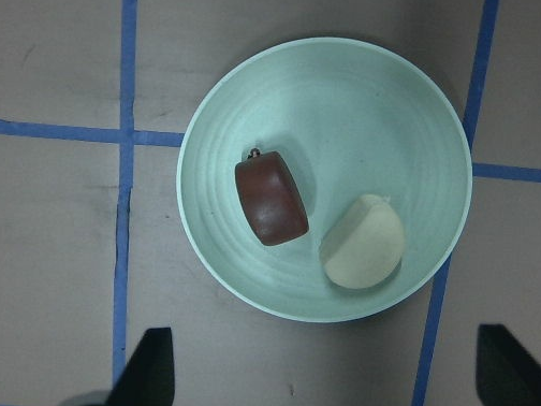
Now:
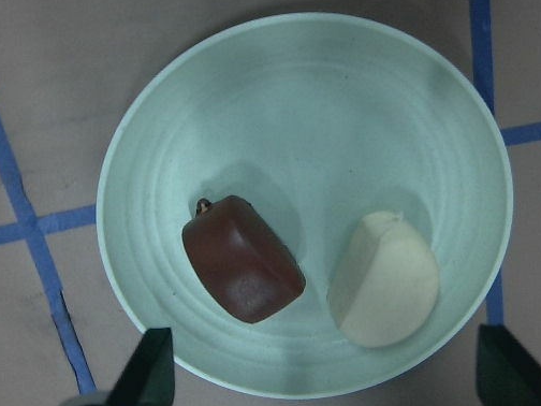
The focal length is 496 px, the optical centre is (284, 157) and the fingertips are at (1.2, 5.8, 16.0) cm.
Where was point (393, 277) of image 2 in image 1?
[372, 237]
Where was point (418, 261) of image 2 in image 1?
[393, 230]
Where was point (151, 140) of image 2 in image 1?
[234, 98]
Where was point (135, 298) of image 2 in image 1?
[187, 205]
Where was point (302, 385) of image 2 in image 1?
[282, 307]
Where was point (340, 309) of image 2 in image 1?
[328, 253]
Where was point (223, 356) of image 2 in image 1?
[232, 269]
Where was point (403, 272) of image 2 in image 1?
[380, 235]
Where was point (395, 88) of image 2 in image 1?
[408, 111]
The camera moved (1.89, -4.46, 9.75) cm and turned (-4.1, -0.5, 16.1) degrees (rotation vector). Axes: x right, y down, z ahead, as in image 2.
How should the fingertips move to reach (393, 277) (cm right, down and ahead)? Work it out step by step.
Same point in image 1: (372, 237)
Lens distortion: small
With the camera's turn undone = (372, 237) rotated by (4.1, 0.5, -16.1) degrees = (389, 174)
Parallax in y = 174 - 277 = -103 px
Pixels from centre = 174 - 157 = 17 px
Depth = (focal length * move down - pixels from centre * move ahead) / parallax = (496 * (-4.46) - 17 * 9.75) / (-103) = (-2212.16 - 165.75) / (-103) = -2377.91 / (-103) = 23.1 cm
Right of the camera = (x - centre x) * depth / focal length = (393 - 284) * 23.1 / 496 = 5.1 cm
Down from the camera = (y - centre y) * depth / focal length = (277 - 157) * 23.1 / 496 = 5.6 cm
From the fingertips = (right, down, depth) - fingertips = (5.1, 5.6, 23.1) - (1.2, 5.8, 16.0) = (3.9, -0.2, 7.1) cm
If I closed now, would that point be between the fingertips? no
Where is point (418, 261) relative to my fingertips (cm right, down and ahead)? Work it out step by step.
Same point in image 1: (393, 230)
Lens distortion: small
With the camera's turn undone = (393, 230) rotated by (4.1, 0.5, -16.1) degrees = (408, 161)
Parallax in y = 161 - 261 = -100 px
Pixels from centre = 161 - 157 = 4 px
Depth = (focal length * move down - pixels from centre * move ahead) / parallax = (496 * (-4.46) - 4 * 9.75) / (-100) = (-2212.16 - 39) / (-100) = -2251.16 / (-100) = 22.5 cm
Right of the camera = (x - centre x) * depth / focal length = (418 - 284) * 22.5 / 496 = 6.1 cm
Down from the camera = (y - centre y) * depth / focal length = (261 - 157) * 22.5 / 496 = 4.7 cm
From the fingertips = (right, down, depth) - fingertips = (6.1, 4.7, 22.5) - (1.2, 5.8, 16.0) = (4.9, -1.1, 6.5) cm
If I closed now, would that point be between the fingertips? no
